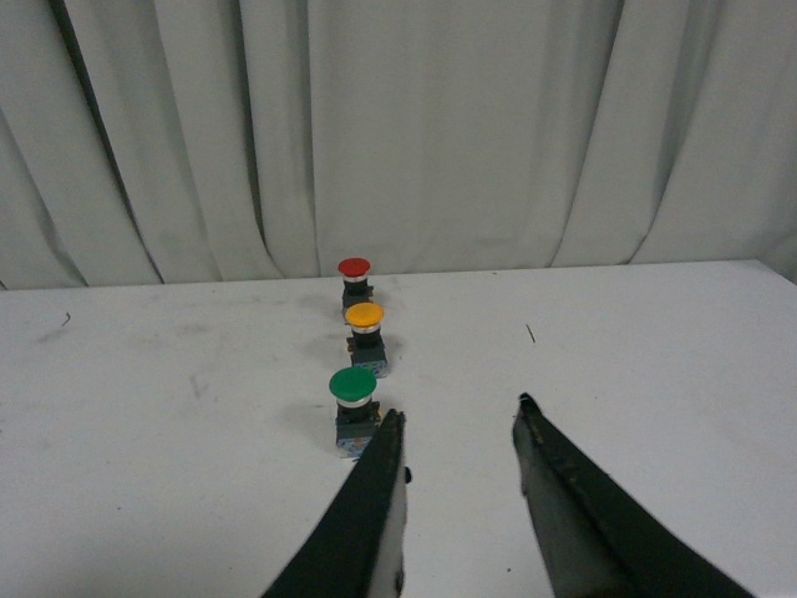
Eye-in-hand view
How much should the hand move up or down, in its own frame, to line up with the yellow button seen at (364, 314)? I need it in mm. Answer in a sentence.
The up/down move of the end effector in its own frame that lines it up with the yellow button seen at (364, 314) is 185 mm down.
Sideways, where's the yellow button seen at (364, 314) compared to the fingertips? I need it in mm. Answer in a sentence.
Compared with the fingertips, the yellow button seen at (364, 314) sits off to the side by 44 mm to the left.
